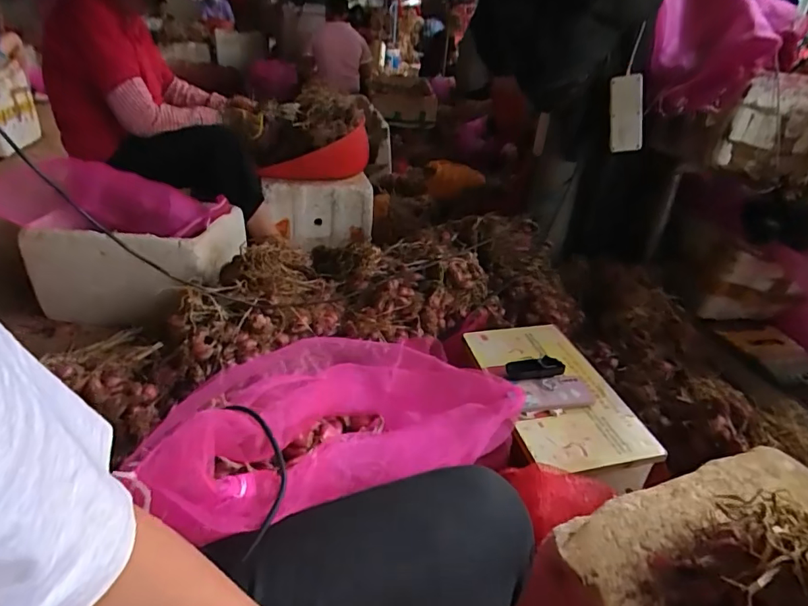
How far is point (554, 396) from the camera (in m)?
0.895
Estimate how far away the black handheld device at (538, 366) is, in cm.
94.5
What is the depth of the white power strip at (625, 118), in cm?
123.0
